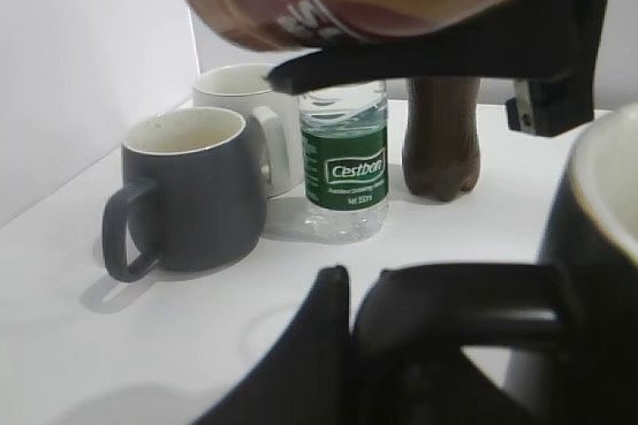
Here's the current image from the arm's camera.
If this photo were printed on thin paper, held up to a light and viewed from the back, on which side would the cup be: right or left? Right
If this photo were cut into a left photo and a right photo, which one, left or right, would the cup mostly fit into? Left
